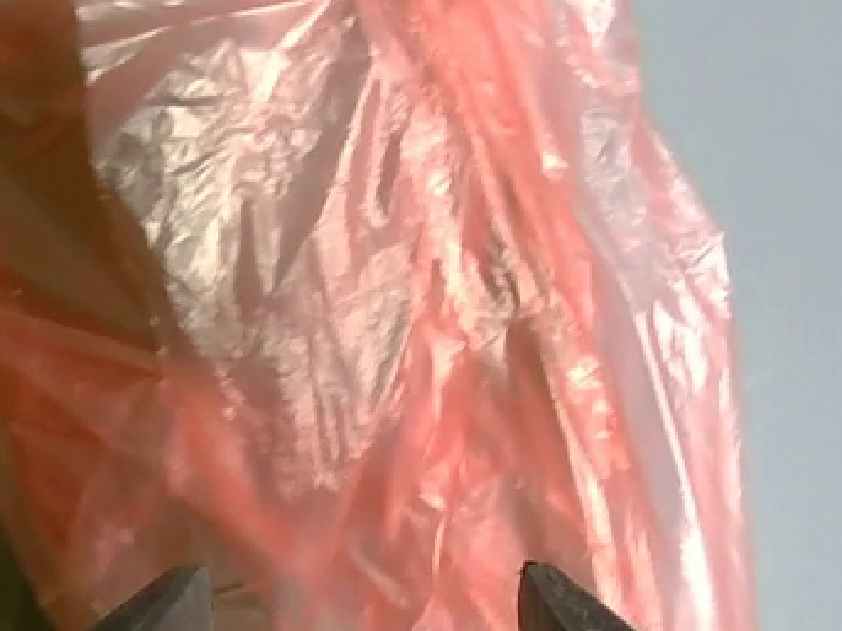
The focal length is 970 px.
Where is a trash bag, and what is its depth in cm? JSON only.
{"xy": [254, 185], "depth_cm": 16.3}
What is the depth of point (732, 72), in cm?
48.9
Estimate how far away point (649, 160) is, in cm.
18.4
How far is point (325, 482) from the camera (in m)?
0.172
